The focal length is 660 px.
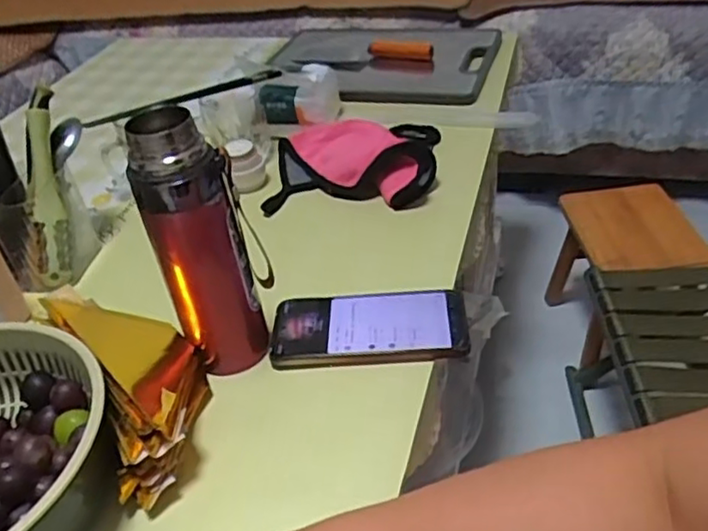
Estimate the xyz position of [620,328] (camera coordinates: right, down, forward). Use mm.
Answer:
(343, 80, 848)

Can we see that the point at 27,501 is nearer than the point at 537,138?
Yes

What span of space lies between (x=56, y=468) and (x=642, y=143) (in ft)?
4.244

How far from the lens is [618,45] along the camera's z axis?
131.3cm

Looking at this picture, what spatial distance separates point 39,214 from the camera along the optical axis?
0.646m

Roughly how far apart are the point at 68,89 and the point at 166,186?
2.603 ft

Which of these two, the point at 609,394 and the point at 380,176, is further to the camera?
the point at 609,394

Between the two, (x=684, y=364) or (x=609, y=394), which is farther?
(x=609, y=394)

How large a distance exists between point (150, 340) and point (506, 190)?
1.164 m

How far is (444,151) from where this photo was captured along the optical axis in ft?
2.690

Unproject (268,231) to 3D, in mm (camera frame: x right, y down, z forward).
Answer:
(-102, -41, 775)

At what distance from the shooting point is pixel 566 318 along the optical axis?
1284 mm

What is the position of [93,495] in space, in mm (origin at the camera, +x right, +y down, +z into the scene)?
(-179, 158, 450)

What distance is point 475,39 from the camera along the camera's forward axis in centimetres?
100.6

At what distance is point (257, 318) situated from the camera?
21.16 inches

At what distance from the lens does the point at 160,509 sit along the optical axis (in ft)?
1.477

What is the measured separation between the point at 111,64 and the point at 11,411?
824 millimetres

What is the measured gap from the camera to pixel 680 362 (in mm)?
806

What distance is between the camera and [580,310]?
1292 mm

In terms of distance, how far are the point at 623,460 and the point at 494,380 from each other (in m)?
0.782

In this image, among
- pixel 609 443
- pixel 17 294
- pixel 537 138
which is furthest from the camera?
pixel 537 138

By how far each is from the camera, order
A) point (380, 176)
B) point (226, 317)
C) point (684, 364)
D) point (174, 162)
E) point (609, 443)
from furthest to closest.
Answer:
point (684, 364) > point (380, 176) > point (226, 317) > point (174, 162) > point (609, 443)

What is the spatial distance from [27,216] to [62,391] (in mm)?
238
